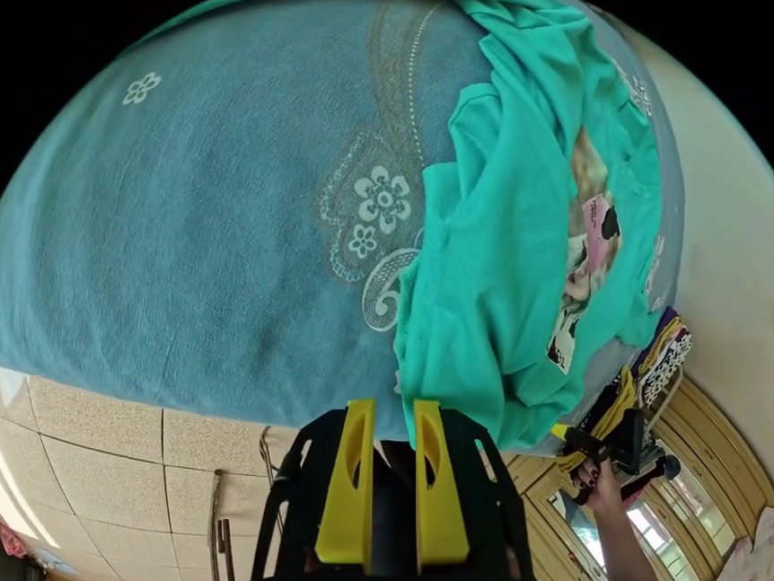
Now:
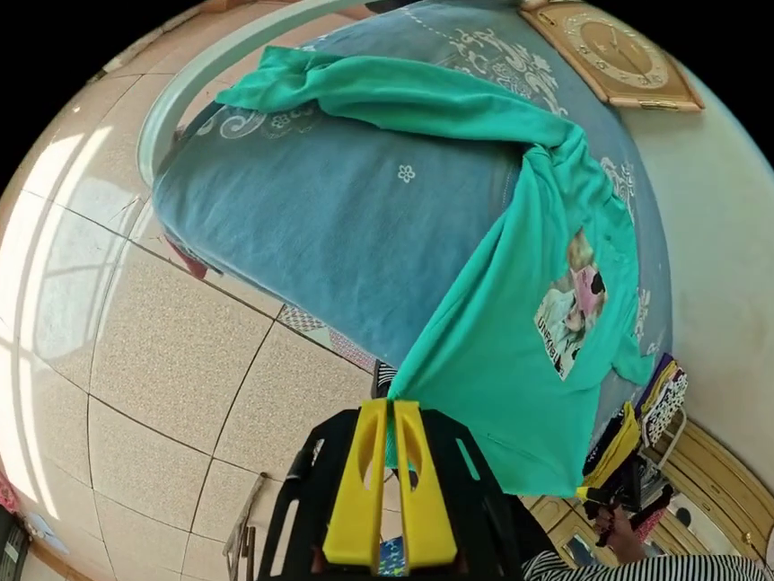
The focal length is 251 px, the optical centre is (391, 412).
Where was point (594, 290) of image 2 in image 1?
[606, 233]
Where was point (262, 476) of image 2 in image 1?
[218, 473]
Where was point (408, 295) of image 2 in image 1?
[187, 322]
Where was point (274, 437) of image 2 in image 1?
[217, 435]
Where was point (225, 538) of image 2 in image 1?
[205, 531]
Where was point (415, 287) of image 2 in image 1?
[194, 300]
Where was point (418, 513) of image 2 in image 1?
moved
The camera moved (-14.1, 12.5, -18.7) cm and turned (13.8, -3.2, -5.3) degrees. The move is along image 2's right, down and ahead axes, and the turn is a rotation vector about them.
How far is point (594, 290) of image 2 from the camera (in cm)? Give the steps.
Same point in image 1: (606, 233)
Lens distortion: too large to triangulate
Depth ~ 46.4 cm
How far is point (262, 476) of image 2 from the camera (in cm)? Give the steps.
Same point in image 1: (218, 473)
Lens distortion: too large to triangulate
Depth ~ 112.9 cm
